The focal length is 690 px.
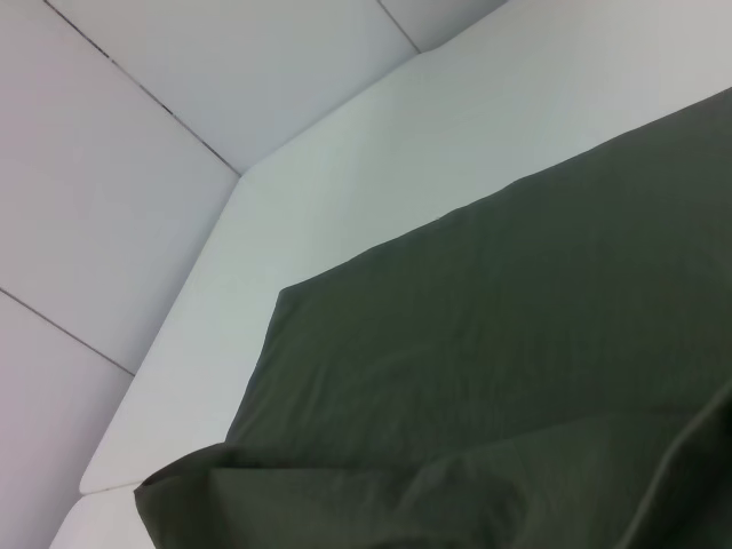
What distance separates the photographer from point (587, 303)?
0.429m

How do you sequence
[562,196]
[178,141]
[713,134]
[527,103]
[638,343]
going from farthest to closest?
[178,141] > [527,103] > [562,196] > [713,134] > [638,343]

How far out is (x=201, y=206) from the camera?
3.566ft

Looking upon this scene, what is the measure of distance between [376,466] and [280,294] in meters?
0.325

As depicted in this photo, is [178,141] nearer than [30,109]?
No

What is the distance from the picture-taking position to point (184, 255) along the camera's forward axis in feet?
3.431

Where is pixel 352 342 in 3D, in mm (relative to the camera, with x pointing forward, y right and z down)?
(590, -17, 57)

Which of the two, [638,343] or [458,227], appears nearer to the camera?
[638,343]

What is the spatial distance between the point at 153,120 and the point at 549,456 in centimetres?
86.8

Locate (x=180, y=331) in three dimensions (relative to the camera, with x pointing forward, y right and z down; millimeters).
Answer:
(908, -252, 72)

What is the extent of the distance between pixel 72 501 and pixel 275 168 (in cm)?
53.0

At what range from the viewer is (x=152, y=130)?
105.0 cm

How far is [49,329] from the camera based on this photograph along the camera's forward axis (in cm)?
88.7

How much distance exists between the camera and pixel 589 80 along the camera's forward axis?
0.593m

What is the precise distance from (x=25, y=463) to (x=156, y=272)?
304mm

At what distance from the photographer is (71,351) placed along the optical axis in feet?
2.950

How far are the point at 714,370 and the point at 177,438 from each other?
53.4 cm

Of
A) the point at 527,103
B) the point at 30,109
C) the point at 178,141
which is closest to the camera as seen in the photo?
the point at 527,103

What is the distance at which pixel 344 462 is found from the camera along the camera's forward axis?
1.628 ft

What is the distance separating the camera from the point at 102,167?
0.982m

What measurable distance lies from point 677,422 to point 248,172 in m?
0.907

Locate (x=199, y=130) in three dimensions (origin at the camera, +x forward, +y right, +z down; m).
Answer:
(1.093, -0.272, -0.229)

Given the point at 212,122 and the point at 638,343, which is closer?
the point at 638,343
